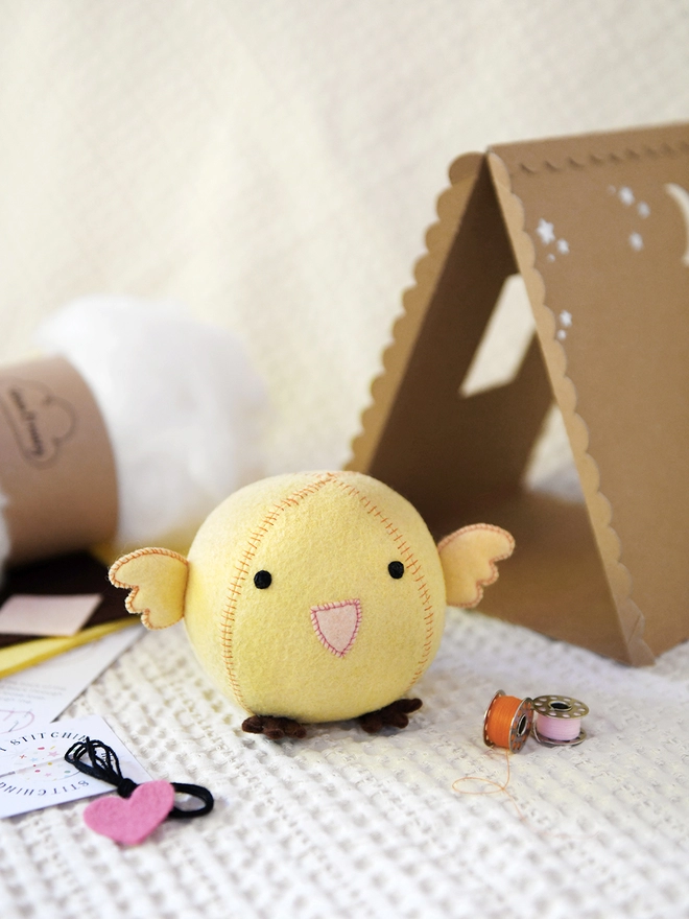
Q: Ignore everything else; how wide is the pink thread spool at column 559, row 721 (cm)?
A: Around 2.1 centimeters.
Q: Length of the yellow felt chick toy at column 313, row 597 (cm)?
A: Around 12.6 centimeters.
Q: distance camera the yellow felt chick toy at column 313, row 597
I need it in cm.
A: Around 49.4 centimeters.
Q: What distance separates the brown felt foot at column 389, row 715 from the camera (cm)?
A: Around 52.8 centimeters.
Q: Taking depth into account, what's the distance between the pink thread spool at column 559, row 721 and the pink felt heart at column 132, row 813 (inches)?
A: Around 6.0 inches.
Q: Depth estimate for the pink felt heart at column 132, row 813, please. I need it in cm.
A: Around 47.3 centimeters.
